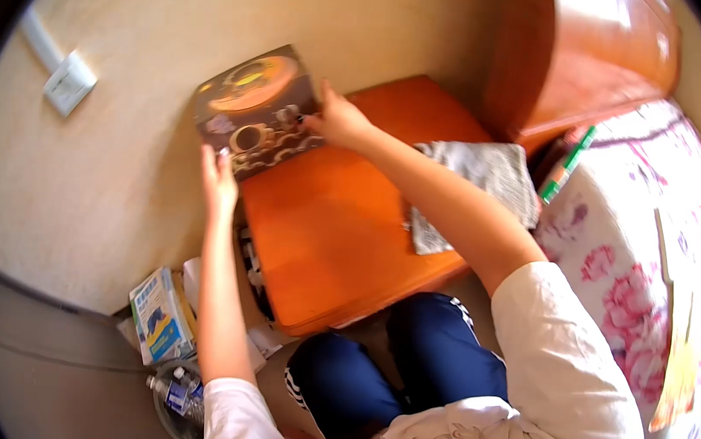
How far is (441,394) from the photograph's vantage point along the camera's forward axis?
0.336 meters

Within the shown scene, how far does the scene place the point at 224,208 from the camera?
1.123 feet

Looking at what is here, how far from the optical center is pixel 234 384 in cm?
24.7

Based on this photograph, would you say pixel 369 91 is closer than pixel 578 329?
No

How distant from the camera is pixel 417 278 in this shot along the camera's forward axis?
32.7 centimetres

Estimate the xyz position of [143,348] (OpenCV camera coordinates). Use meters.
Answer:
(-0.670, 0.389, 0.575)

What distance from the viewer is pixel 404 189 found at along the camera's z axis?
0.282m

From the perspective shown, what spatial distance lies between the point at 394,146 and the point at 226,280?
0.884 feet

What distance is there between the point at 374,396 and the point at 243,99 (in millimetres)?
506

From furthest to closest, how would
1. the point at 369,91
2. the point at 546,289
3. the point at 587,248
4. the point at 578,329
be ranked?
the point at 369,91 → the point at 587,248 → the point at 546,289 → the point at 578,329

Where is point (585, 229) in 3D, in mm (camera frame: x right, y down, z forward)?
(437, 8, 350)

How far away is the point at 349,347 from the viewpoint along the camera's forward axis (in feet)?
1.416

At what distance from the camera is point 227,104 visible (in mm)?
309

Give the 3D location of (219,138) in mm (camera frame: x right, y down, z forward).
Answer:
(-192, -122, 345)

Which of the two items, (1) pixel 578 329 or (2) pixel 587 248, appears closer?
(1) pixel 578 329

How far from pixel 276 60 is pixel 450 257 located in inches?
15.28

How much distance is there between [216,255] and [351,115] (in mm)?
253

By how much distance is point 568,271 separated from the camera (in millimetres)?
385

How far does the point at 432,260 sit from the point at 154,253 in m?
0.841

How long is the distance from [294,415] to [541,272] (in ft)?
2.672

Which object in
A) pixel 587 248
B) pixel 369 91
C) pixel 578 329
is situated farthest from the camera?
pixel 369 91

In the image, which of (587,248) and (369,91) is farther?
(369,91)

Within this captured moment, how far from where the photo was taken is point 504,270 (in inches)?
8.25
